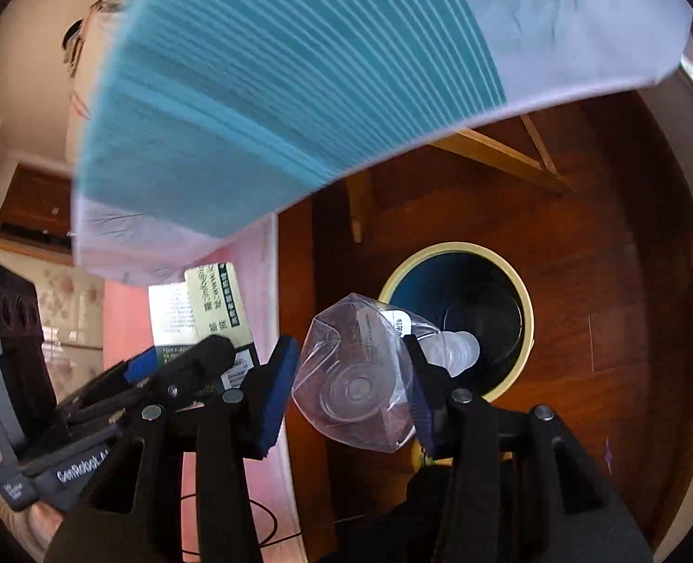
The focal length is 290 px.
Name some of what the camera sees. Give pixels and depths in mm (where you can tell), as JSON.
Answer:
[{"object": "brown wood floor", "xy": [589, 297], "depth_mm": 425}, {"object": "crushed clear plastic bottle", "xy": [356, 376]}]

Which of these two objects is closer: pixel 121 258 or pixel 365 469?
pixel 121 258

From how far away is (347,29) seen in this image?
0.07 m

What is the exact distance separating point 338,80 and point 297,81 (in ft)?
0.05

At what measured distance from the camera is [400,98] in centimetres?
9.6

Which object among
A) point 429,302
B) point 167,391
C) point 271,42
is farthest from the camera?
point 429,302

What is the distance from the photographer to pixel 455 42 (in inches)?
2.64

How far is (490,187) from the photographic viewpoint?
577mm

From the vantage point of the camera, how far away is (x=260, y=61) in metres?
0.07

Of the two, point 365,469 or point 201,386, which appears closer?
point 201,386

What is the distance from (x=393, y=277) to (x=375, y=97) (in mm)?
348

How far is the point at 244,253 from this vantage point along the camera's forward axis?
51.4cm

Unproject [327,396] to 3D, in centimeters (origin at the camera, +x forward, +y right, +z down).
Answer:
(11.0, -0.8, 4.7)

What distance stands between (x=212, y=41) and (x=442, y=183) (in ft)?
2.22

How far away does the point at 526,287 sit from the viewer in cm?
51.6

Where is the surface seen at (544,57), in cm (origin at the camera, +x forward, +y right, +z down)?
(6.3, 7.7, -8.5)

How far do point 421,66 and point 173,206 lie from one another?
0.541 feet

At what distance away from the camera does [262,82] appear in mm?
84
